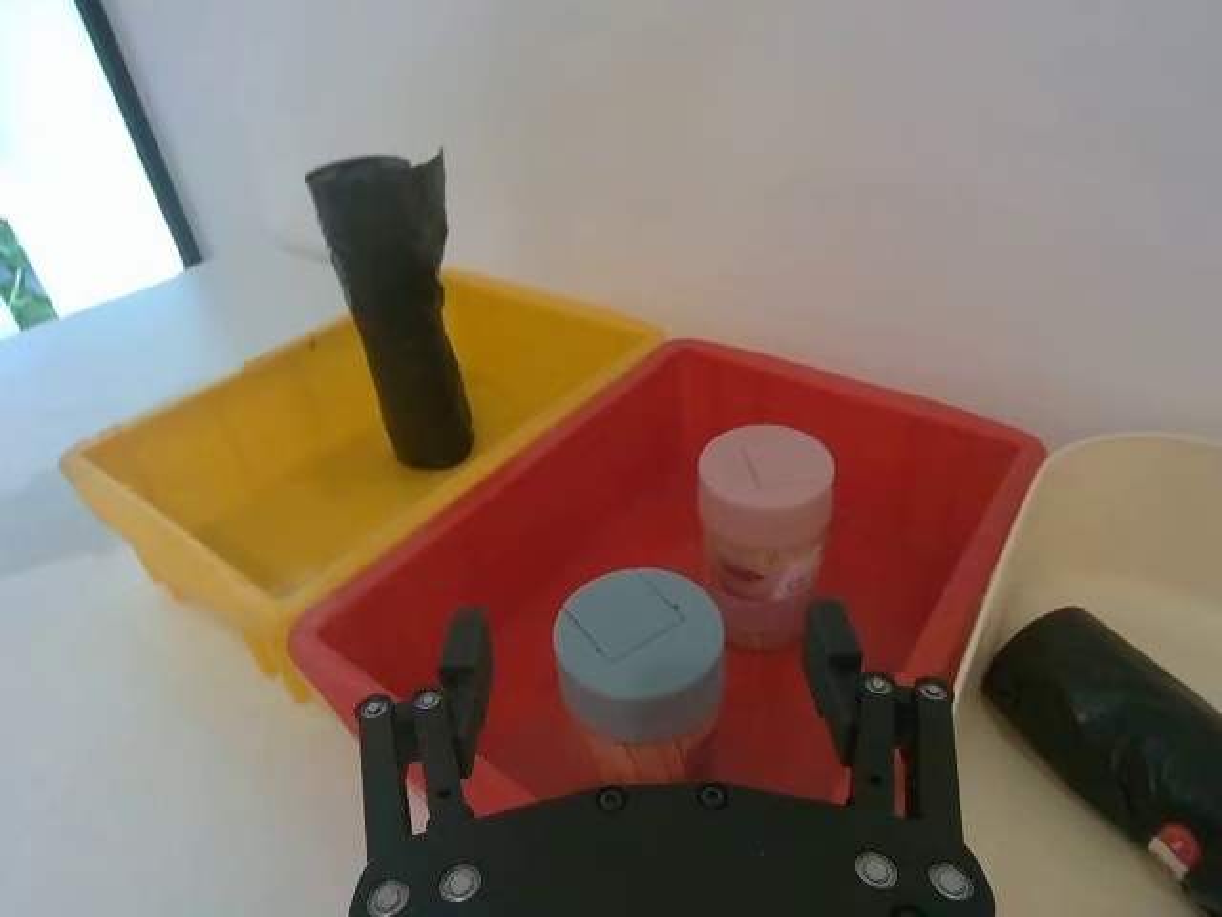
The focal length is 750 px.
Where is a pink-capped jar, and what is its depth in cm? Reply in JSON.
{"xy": [766, 476], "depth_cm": 26.8}
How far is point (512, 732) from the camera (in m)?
0.288
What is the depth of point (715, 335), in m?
0.450
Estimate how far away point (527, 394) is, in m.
0.460
